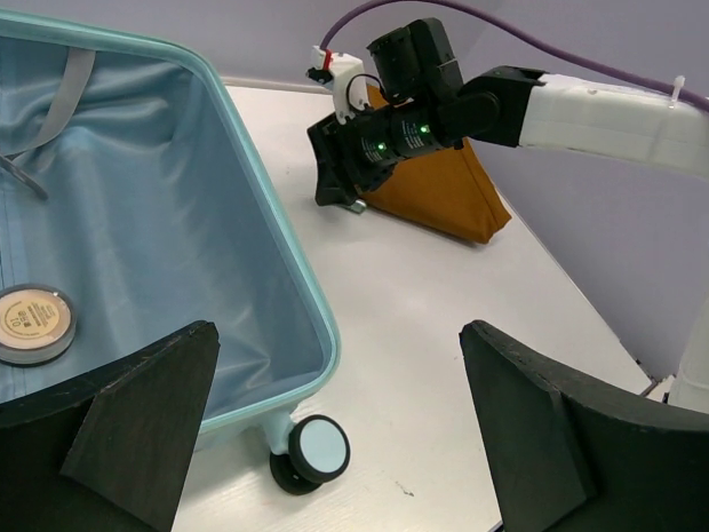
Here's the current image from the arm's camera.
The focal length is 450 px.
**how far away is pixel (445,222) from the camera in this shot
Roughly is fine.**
69 cm

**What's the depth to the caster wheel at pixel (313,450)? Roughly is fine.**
37 cm

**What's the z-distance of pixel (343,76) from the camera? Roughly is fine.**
48 cm

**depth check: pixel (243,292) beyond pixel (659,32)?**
No

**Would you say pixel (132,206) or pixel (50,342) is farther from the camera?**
Pixel (132,206)

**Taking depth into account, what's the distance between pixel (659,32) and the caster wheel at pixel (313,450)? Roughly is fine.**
79 cm

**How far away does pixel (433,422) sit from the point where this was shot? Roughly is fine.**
49 cm

